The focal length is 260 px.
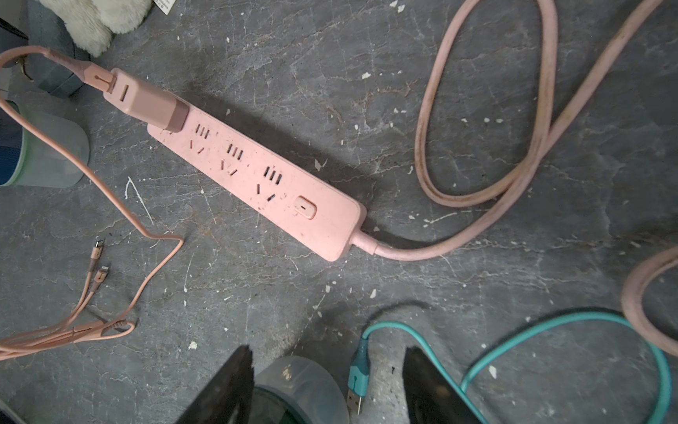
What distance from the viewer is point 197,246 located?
259mm

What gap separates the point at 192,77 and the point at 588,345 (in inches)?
14.87

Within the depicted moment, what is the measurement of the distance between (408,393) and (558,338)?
4.92 inches

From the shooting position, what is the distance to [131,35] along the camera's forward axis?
0.31 metres

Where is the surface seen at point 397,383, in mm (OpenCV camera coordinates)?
(42, 115, 193)

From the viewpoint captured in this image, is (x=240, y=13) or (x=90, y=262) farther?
(x=90, y=262)

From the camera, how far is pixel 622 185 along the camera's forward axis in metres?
0.15

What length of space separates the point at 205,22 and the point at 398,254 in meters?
0.29

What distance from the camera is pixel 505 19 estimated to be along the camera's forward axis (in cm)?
17.7

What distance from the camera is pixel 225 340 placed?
0.798 ft

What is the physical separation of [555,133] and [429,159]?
7.2cm

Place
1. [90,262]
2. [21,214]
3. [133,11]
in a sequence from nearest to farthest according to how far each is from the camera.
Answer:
[133,11] < [90,262] < [21,214]

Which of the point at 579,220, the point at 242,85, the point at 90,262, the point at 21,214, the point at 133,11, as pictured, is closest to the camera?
the point at 579,220

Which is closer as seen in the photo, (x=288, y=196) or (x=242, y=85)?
(x=288, y=196)

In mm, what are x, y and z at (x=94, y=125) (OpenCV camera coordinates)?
(-313, -103, 326)

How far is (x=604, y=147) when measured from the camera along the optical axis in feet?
0.52

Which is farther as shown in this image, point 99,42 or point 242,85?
point 99,42

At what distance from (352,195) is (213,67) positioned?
0.19 meters

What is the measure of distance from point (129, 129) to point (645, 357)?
47.0 centimetres

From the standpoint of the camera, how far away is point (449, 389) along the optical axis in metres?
0.07

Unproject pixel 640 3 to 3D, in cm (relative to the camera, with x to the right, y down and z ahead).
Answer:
(17.3, -11.1, 15.5)

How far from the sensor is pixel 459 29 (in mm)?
186

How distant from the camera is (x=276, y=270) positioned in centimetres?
22.8
